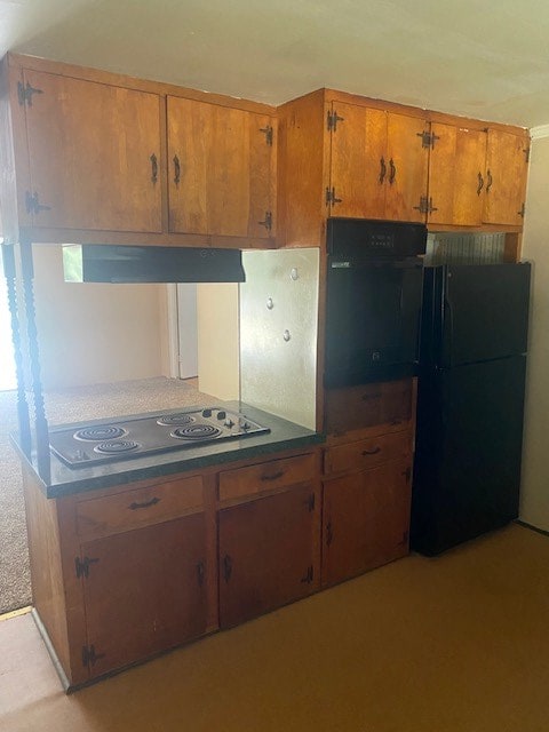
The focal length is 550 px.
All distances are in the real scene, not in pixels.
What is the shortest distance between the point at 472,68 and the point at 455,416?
1.60 metres

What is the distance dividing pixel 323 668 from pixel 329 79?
2.33 metres

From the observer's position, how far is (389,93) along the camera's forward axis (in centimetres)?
239

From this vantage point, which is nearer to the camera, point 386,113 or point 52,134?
point 52,134

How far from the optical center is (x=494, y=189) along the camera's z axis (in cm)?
294

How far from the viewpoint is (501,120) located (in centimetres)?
285

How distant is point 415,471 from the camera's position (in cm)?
294

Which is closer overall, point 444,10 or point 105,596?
point 444,10

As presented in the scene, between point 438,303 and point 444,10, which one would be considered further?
point 438,303

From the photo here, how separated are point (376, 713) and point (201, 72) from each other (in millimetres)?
2446

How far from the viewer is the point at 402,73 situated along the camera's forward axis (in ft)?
7.09

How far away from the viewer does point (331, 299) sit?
2438mm

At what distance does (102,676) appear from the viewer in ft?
6.81

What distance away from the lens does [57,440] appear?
2336 mm

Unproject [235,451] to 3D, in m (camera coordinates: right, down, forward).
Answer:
(-0.16, 0.35, 2.24)

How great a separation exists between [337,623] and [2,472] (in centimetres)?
288

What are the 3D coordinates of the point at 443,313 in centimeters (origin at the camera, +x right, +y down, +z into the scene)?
(84, -26, 276)

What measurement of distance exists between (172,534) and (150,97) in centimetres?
168

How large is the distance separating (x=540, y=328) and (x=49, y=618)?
9.37ft

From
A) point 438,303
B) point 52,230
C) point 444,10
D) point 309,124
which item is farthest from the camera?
point 438,303

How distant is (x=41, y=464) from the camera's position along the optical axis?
194 centimetres

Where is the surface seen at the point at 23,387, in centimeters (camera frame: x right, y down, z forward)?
(-102, 9, 224)

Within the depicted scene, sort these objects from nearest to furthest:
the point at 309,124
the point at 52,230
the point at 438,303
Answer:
the point at 52,230
the point at 309,124
the point at 438,303
